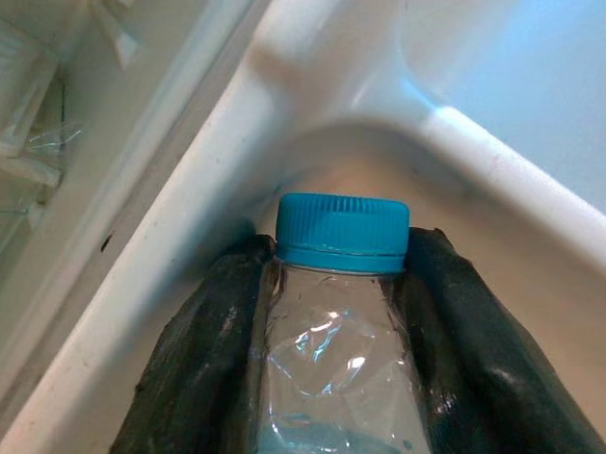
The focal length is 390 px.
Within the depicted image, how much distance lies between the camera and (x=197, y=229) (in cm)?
7.4

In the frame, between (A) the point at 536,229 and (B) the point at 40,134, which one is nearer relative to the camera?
(A) the point at 536,229

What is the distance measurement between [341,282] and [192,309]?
1.24 inches

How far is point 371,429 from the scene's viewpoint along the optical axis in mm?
79

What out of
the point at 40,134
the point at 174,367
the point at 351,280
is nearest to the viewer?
the point at 174,367

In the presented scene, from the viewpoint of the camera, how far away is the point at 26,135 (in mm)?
233

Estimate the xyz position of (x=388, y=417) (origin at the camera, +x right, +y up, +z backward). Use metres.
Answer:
(0.017, -0.039, -0.079)

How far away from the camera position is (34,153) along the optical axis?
240 mm

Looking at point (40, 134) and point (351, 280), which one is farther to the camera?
point (40, 134)

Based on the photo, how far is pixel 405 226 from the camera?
83mm

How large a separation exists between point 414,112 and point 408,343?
47 mm

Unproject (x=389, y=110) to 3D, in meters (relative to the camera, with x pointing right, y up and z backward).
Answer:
(0.016, 0.022, -0.072)

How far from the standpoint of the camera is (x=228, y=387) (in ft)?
0.198

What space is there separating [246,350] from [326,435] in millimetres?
30

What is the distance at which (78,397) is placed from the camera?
0.071 m

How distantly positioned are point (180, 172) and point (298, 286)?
0.113 ft

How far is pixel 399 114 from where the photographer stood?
0.072 metres

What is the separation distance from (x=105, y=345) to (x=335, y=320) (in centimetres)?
4.4

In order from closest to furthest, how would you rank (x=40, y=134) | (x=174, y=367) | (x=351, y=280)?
(x=174, y=367), (x=351, y=280), (x=40, y=134)

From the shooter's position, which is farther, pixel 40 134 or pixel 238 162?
pixel 40 134

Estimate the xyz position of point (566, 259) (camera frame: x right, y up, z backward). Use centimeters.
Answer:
(4.8, -0.6, -7.2)

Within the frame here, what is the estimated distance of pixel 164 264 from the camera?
7.3 centimetres
